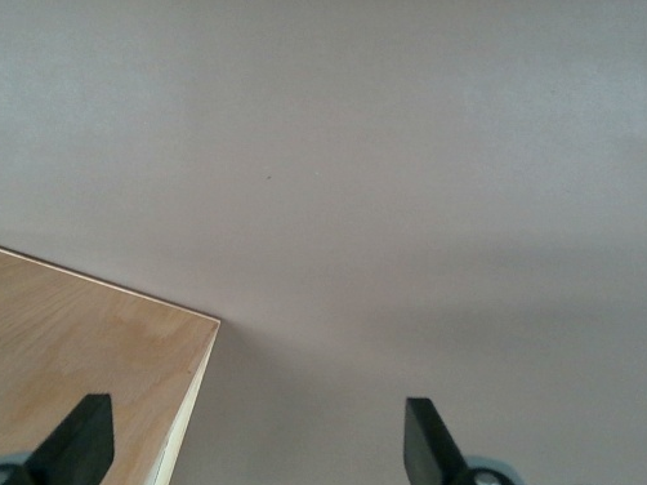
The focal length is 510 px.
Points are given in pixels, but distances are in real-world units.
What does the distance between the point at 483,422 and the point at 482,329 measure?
4.70 inches

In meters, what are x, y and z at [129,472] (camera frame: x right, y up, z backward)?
(-0.122, -0.145, -0.325)

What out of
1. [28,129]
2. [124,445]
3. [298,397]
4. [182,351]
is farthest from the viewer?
[298,397]

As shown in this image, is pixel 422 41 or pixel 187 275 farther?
pixel 187 275

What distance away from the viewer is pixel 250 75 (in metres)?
0.528

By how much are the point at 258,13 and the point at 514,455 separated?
0.602 m

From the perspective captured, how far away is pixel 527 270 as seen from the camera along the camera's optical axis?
22.99 inches

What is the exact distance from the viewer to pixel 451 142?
0.549 metres

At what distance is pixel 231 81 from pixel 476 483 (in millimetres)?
495

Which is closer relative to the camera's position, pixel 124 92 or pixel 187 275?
pixel 124 92

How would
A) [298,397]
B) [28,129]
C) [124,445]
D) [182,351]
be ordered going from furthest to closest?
[298,397] > [28,129] > [182,351] > [124,445]

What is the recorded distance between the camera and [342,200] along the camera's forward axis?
562mm

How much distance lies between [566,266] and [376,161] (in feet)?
0.793

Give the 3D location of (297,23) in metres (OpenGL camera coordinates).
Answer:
(-0.027, 0.225, -0.516)

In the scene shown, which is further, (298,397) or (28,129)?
(298,397)

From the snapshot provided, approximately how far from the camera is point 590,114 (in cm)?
54.8

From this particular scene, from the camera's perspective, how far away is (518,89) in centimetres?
53.8

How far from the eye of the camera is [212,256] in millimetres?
574

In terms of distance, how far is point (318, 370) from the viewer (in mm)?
607

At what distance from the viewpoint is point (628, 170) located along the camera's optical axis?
563 millimetres

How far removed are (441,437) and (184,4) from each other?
1.681 ft

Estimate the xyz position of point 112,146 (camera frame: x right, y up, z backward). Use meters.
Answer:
(-0.229, 0.105, -0.543)

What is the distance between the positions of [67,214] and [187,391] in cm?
25.4
